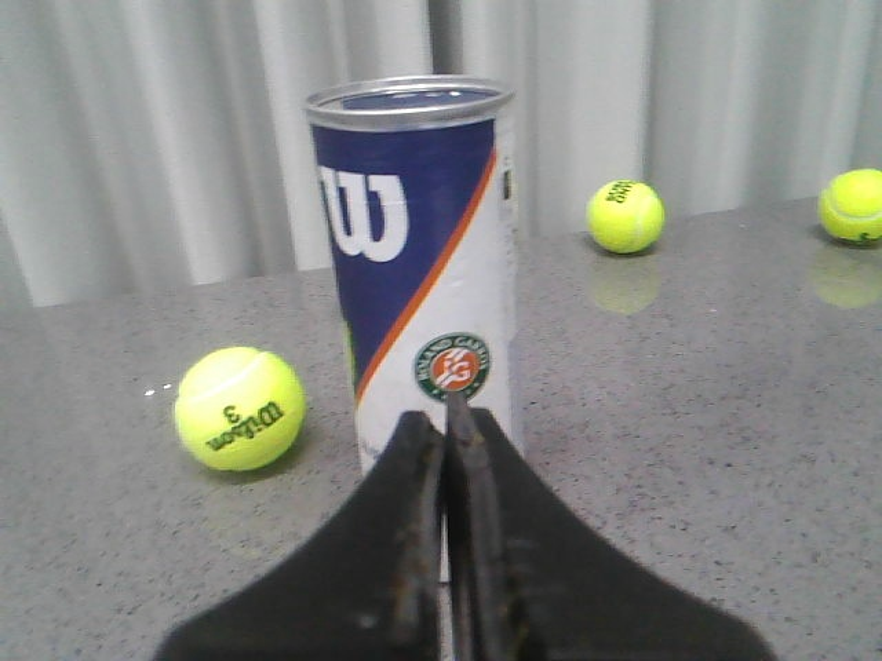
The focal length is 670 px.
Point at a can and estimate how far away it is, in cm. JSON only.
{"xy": [414, 263], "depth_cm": 22.6}
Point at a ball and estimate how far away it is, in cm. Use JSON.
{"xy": [240, 408], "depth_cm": 34.7}
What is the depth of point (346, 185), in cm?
22.0
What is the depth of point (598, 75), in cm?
64.8
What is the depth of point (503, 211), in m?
0.232
